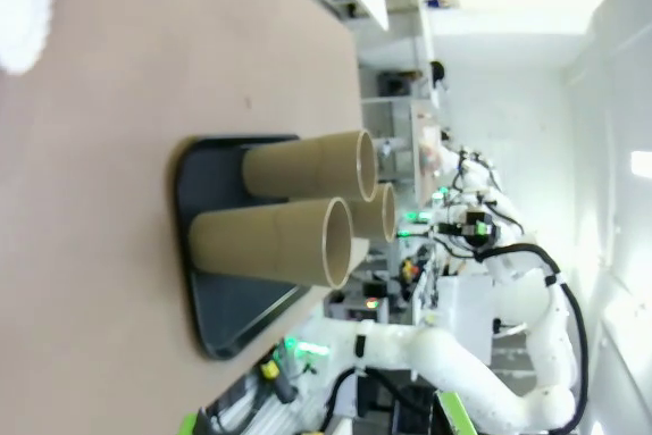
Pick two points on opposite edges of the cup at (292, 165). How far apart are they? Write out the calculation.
Physical size ≈ 17.2 cm
Edge pixels: (242, 165), (376, 165)
Size in the image = 376 - 242 = 134 px
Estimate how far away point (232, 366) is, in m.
0.52
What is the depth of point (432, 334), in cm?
89.5
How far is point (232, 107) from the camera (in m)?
0.50
